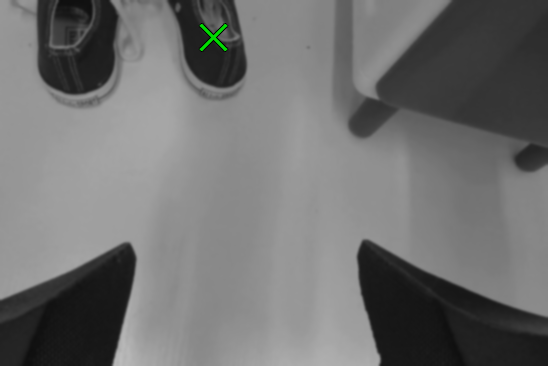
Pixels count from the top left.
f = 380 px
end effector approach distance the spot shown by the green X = 24 cm
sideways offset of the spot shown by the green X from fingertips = left: 3 cm
